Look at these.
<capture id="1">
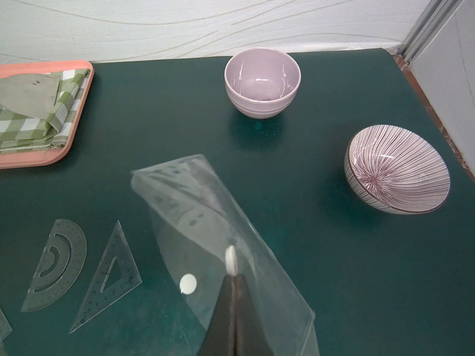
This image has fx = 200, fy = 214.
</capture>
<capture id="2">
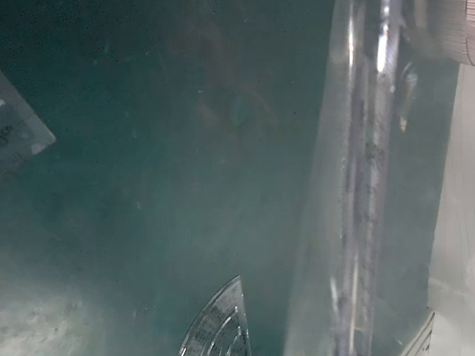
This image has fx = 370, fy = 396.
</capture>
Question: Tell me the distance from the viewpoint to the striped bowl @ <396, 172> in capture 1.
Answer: 28.4 cm.

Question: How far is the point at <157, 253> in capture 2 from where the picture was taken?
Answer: 19.0 cm.

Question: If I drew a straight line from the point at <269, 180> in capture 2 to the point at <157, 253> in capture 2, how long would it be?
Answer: 7.5 cm.

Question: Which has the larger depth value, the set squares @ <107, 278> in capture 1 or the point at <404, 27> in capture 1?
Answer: The point at <404, 27> in capture 1.

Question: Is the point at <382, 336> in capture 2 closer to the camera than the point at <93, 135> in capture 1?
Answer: No.

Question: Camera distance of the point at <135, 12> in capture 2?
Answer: 15.9 cm.

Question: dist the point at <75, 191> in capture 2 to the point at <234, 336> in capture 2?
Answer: 13.0 cm.

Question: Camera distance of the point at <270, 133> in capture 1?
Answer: 33.9 cm.

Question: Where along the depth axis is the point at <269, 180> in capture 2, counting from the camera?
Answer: 23.0 cm.

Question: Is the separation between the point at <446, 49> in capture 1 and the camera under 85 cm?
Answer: Yes.

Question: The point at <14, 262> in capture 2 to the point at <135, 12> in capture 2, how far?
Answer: 9.4 cm.

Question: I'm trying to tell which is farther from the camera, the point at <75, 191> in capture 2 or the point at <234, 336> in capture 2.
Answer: The point at <234, 336> in capture 2.

